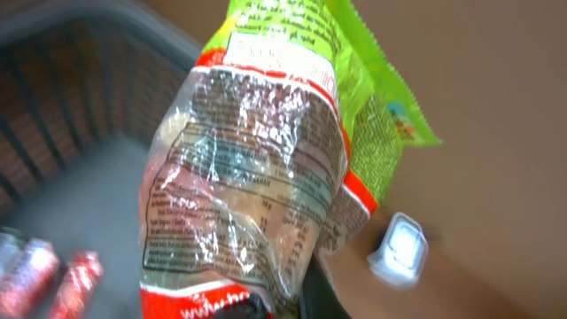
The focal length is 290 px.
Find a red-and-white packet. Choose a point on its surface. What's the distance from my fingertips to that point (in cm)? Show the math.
Where the fingertips would meet: pixel (281, 262), depth ≈ 9.5 cm
Red-and-white packet: pixel (83, 275), depth ≈ 40.7 cm
Ahead = object depth - fingertip depth = 40.7 - 9.5 = 31.2 cm
Right of the fingertips ≈ -28.6 cm
Down from the fingertips ≈ 13.0 cm
Total distance = sqrt(ahead^2 + right^2 + down^2) = sqrt(31.2^2 + (-28.6)^2 + 13.0^2) = 44.3 cm
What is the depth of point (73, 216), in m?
0.437
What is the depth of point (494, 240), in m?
0.668
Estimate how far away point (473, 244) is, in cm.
70.4
